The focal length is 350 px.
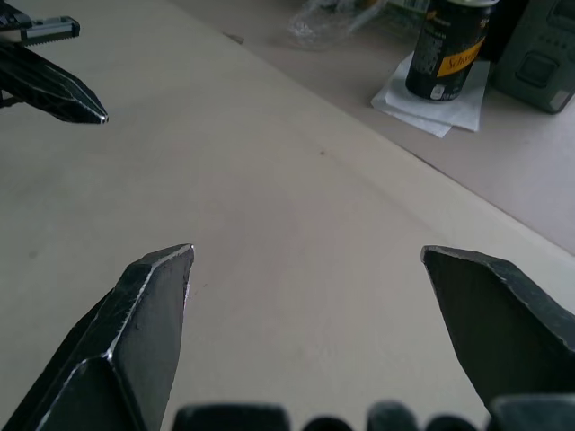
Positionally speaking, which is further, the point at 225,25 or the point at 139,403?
the point at 225,25

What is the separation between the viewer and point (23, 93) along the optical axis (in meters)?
0.199

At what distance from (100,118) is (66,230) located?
0.286ft

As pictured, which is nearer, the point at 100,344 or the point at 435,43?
the point at 100,344

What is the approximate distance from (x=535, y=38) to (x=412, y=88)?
0.118 metres

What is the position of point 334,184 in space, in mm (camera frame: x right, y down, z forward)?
(38, -23, 288)

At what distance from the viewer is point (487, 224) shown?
0.270m

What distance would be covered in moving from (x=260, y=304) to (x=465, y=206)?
0.183m

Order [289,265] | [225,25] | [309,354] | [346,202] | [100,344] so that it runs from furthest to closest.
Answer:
[225,25] → [346,202] → [289,265] → [309,354] → [100,344]

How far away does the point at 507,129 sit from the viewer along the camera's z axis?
34.4 centimetres

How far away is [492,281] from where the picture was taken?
0.240 feet

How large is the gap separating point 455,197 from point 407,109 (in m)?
0.105

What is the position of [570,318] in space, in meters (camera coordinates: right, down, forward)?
(0.051, 0.019, 0.062)

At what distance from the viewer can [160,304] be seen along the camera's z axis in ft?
0.256

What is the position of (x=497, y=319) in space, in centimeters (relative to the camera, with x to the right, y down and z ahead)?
(4.3, 2.2, 7.2)

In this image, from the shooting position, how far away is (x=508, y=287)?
6.9cm

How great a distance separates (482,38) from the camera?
1.029 ft

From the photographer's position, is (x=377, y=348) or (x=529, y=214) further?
(x=529, y=214)

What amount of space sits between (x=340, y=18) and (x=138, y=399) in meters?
0.471

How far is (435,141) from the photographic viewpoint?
1.071 ft

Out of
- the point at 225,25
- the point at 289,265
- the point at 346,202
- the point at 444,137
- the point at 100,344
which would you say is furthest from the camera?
the point at 225,25

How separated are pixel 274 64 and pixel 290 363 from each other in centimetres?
32.9

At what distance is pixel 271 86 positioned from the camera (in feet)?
1.227
